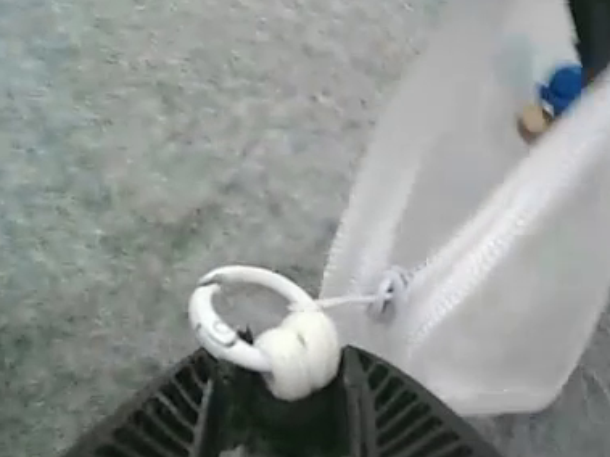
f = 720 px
the spot at pixel (261, 126) observed depth = 32.5 centimetres
dist the spot at pixel (288, 271) to the spot at pixel (102, 97) = 10.7 centimetres
camera depth of the spot at pixel (288, 271) = 28.9 centimetres
